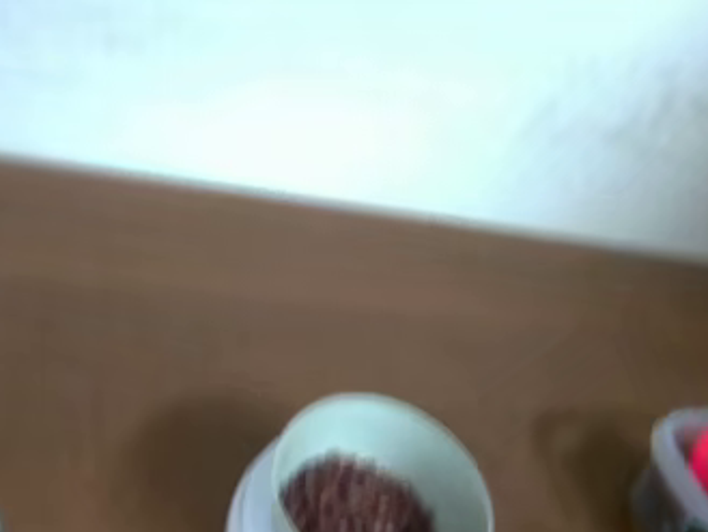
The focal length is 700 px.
**Question:** In terms of distance from the camera, does the point at (504, 341) exceed the point at (379, 515)?
Options: No | Yes
**Answer:** Yes

**Question:** In terms of distance from the camera, does the point at (496, 371) exceed the point at (175, 451)?
Options: No | Yes
**Answer:** Yes

**Question:** In terms of distance from the camera, does the point at (222, 472) exceed the point at (181, 203)?
Options: No | Yes
**Answer:** No

**Question:** Where along the depth axis is the point at (640, 304), counting from the camera?
Options: 63.0 inches | 29.6 inches | 13.9 inches
**Answer:** 29.6 inches

